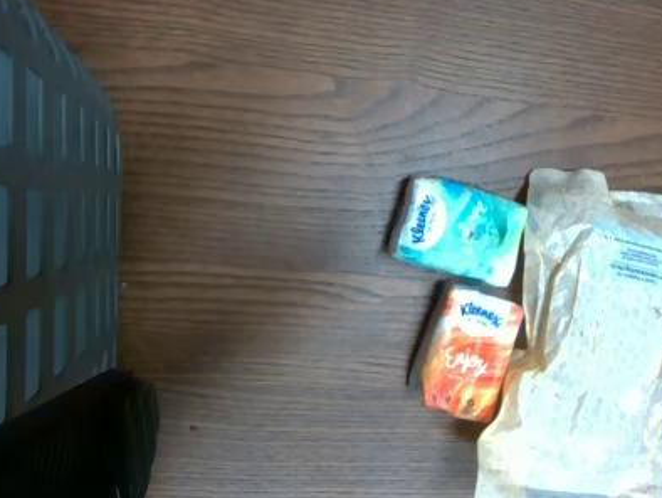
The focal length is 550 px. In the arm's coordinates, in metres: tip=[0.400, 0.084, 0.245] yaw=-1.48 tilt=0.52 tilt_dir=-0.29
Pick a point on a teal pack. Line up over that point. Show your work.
Teal pack: pixel (459, 233)
Where the gripper would land: (323, 271)
Gap right in the image ≈ 0.079 m
Gap up in the image ≈ 0.026 m
Image right, in the arm's axes = (cos(yaw), sin(yaw)) = (cos(-1.48), sin(-1.48)) = (0.091, -0.996)
Image up, in the arm's axes = (-sin(yaw), cos(yaw)) = (0.996, 0.091)
Move = gap right * image right + gap up * image up = 0.079 * (0.091, -0.996) + 0.026 * (0.996, 0.091) = (0.033, -0.076) m
New position = tip + move = (0.400, 0.084) + (0.033, -0.076) = (0.433, 0.008) m
Distance to move = sqrt(0.033^2 + (-0.076)^2) = 0.083 m
Lined up before the move (within 0.02 m)? 0.083 >= 0.02, so no
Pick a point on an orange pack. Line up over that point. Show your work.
Orange pack: pixel (462, 359)
Where the gripper would land: (323, 271)
Gap right in the image ≈ 0.083 m
Gap up in the image ≈ -0.051 m
Image right, in the arm's axes = (cos(yaw), sin(yaw)) = (cos(-1.48), sin(-1.48)) = (0.091, -0.996)
Image up, in the arm's axes = (-sin(yaw), cos(yaw)) = (0.996, 0.091)
Move = gap right * image right + gap up * image up = 0.083 * (0.091, -0.996) + (-0.051) * (0.996, 0.091) = (-0.043, -0.087) m
New position = tip + move = (0.400, 0.084) + (-0.043, -0.087) = (0.357, -0.003) m
Distance to move = sqrt((-0.043)^2 + (-0.087)^2) = 0.097 m
Lined up before the move (within 0.02 m)? 0.097 >= 0.02, so no
